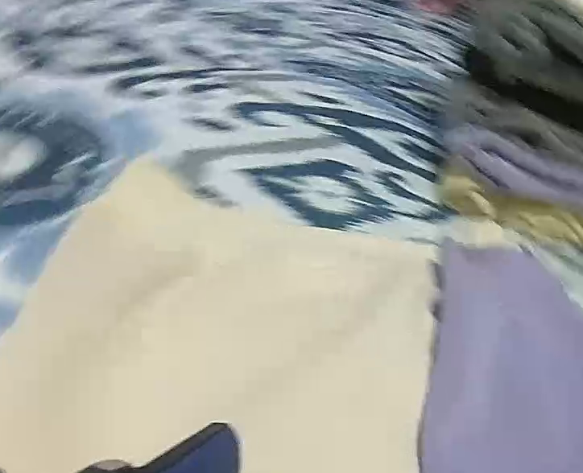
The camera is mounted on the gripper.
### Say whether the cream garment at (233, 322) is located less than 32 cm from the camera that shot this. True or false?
true

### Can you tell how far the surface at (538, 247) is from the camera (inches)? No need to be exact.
16 in

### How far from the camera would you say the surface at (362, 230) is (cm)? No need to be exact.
35 cm

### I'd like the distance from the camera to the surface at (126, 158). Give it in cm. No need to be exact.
34 cm

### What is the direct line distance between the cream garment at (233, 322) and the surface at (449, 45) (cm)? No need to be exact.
74 cm

